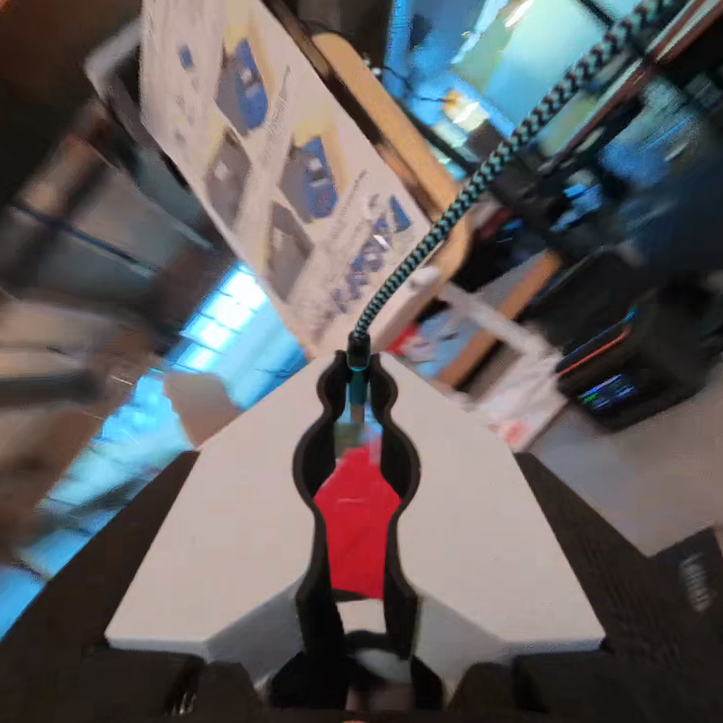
Q: What distance is there between the spot at x=68, y=632 and the spot at x=83, y=553? (in centimetres) Digits only.
A: 1.3
Q: Camera-wise, the spot at x=533, y=218 or the spot at x=83, y=553, which is closer?
A: spot at x=83, y=553
Q: How far off is the spot at x=68, y=632 from whoever took this picture? (in centimetres) Digits only.
A: 6.3
Q: which of the spot at x=309, y=570 and the spot at x=522, y=240 does the camera see from farther away
A: spot at x=522, y=240
